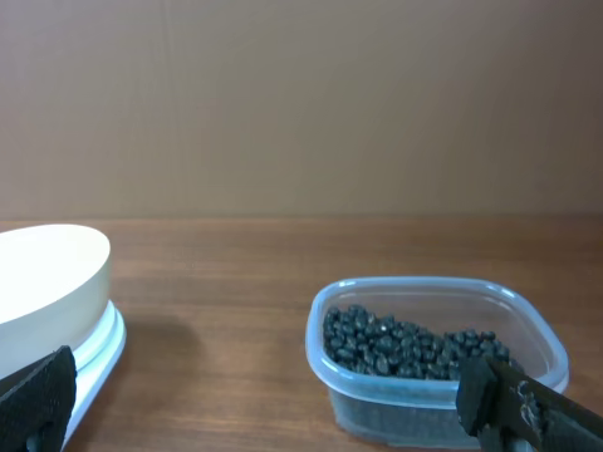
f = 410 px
How much distance separates the camera from pixel (111,202) (centimetres)? -> Around 65.2cm.
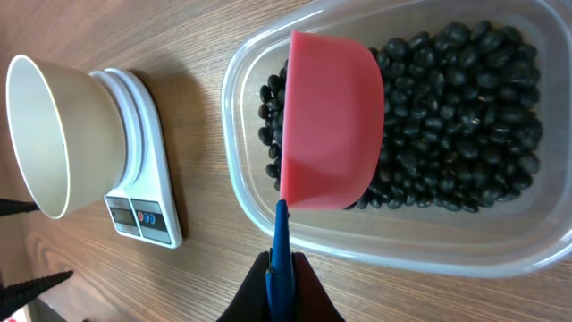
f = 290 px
How much distance separates the camera from pixel (232,88) (centimetres)? -> Around 16.5cm.
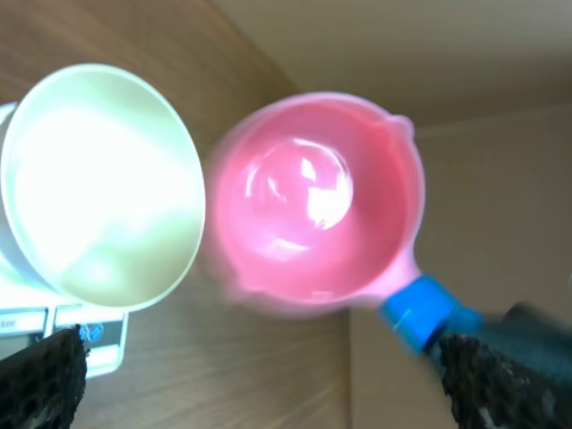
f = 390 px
How much distance separates the camera from pixel (428,173) (centimetres)? -> Around 84.8cm.
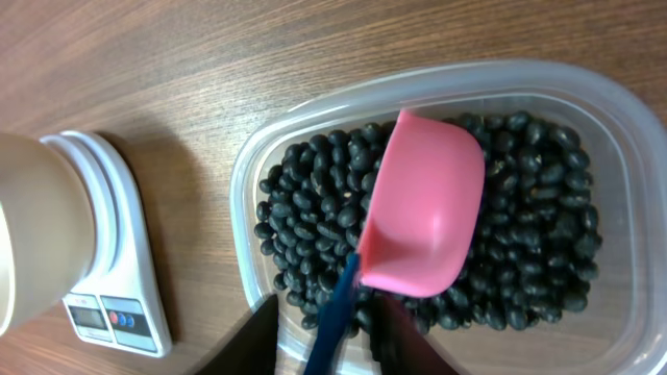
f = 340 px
How much distance separates the camera from pixel (628,255) (centimetres)? -> Around 15.3cm.
